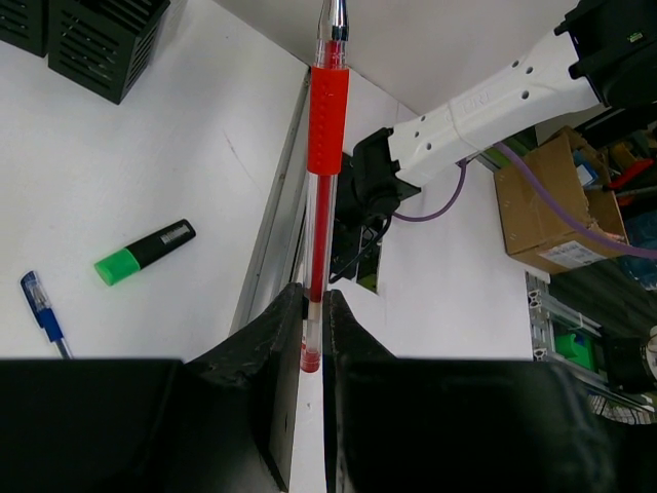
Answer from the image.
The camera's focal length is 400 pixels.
Actual length of the green highlighter, please. I need it in centimetres. Round it. 10 centimetres
The green highlighter — how wide is it in reality in centimetres? Round it. 3 centimetres
For the green highlighter and the red pen, whose distance to the camera is larger? the green highlighter
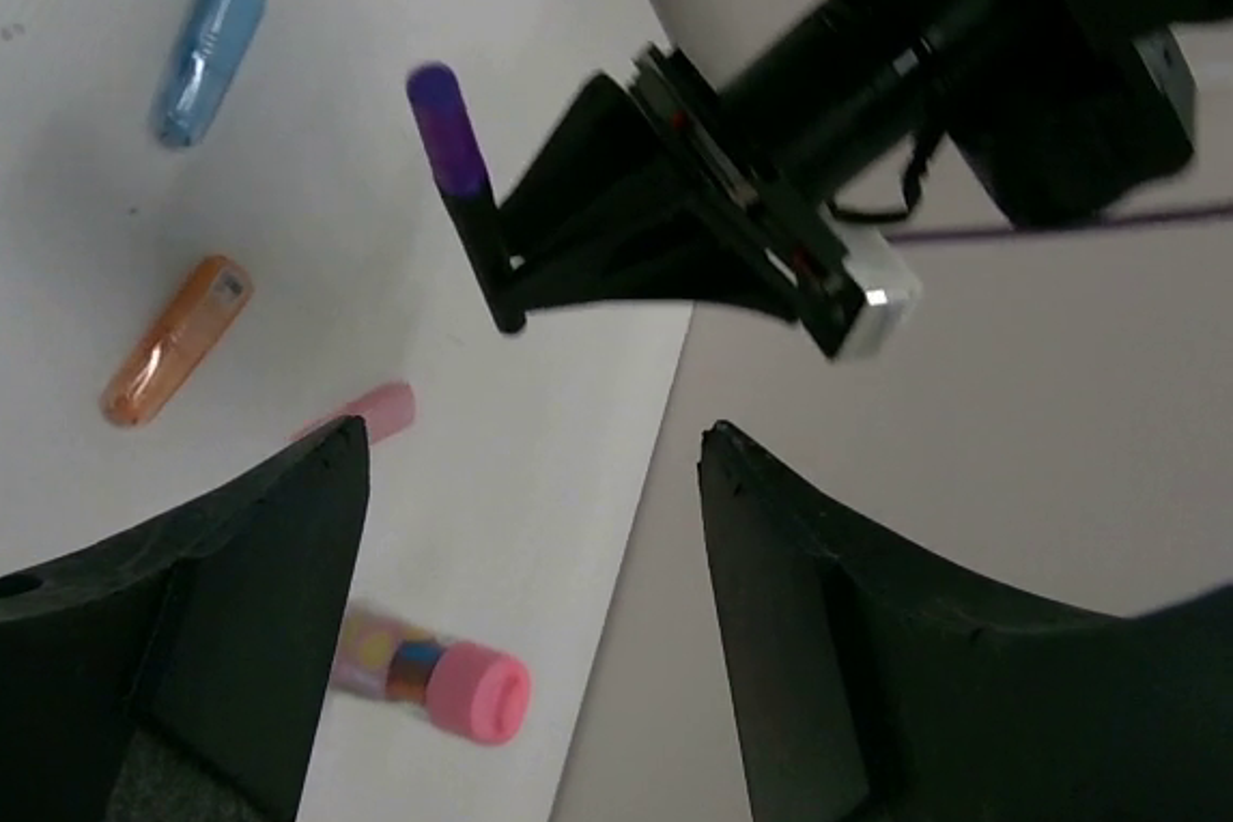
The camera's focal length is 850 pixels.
The pink cap at pixel (480, 687) — how wide is it in reality in centimetres? Round it. 5 centimetres
For the dark blue pen at pixel (431, 87) and the pink cap at pixel (480, 687), whose distance to the camera is larger? the pink cap
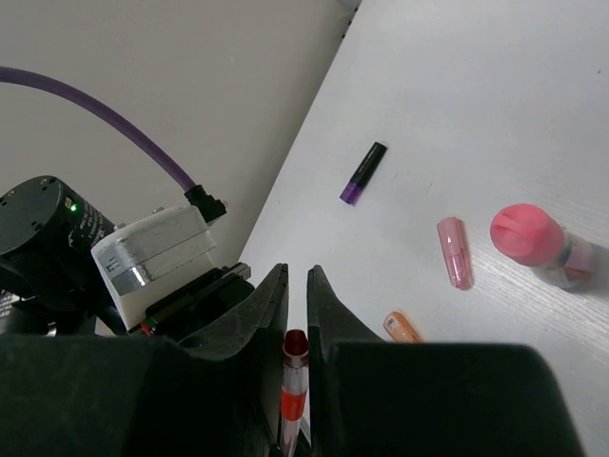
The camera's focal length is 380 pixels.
The pink-capped cylinder at pixel (451, 232) — how wide is it in reality in centimetres? Round it. 3 centimetres
For the purple highlighter and the pink cap at pixel (525, 233), whose distance to the camera is larger? the purple highlighter
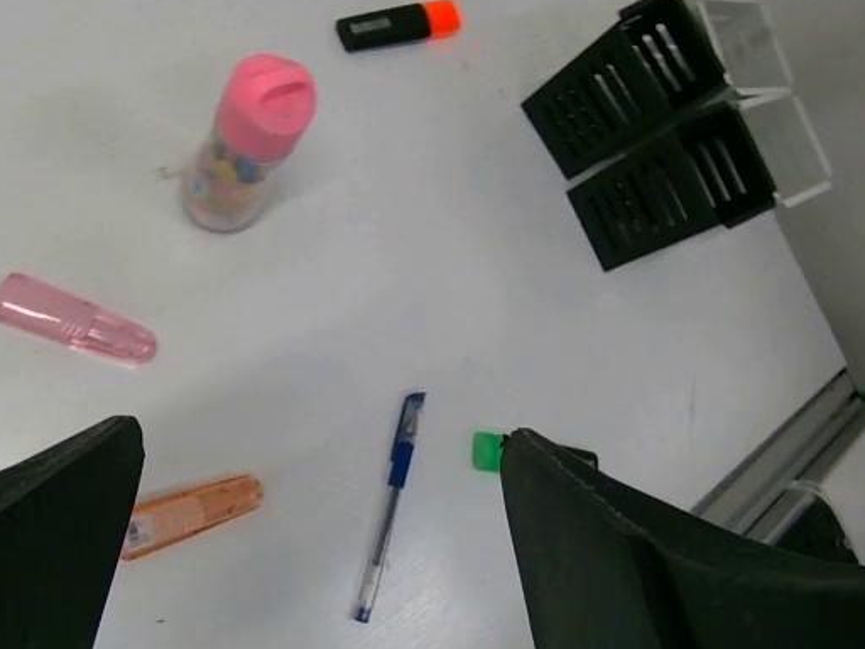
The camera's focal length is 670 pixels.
For the translucent orange cap at pixel (443, 17) and the pink cap at pixel (267, 102), whose distance to the camera is larger? the translucent orange cap
